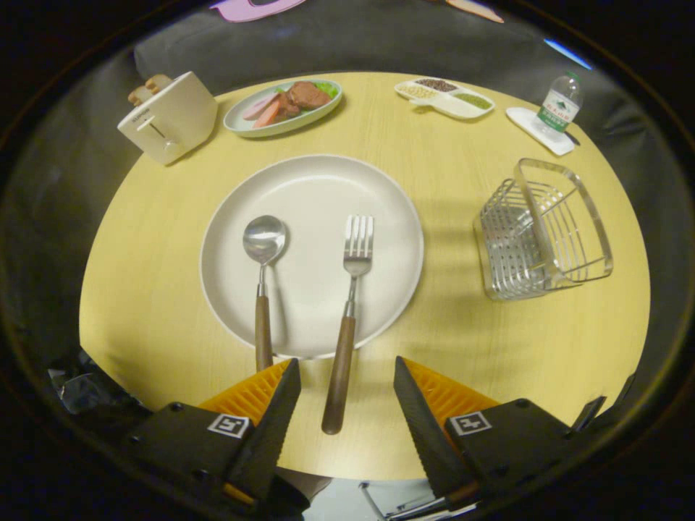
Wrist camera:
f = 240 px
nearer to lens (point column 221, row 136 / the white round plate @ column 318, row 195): the white round plate @ column 318, row 195
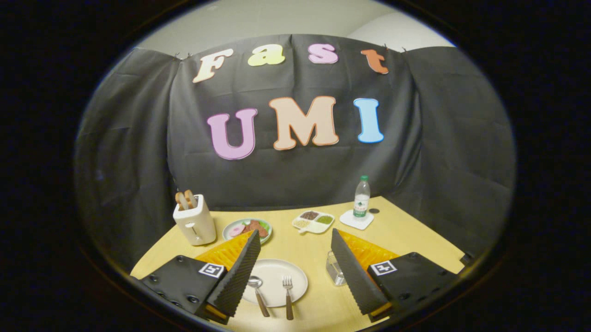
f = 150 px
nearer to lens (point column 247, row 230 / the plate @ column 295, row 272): the plate @ column 295, row 272
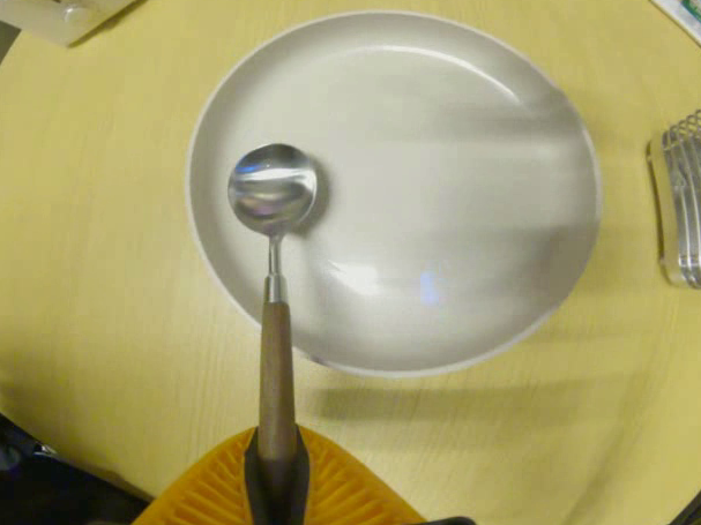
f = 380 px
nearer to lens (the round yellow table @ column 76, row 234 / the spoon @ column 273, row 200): the spoon
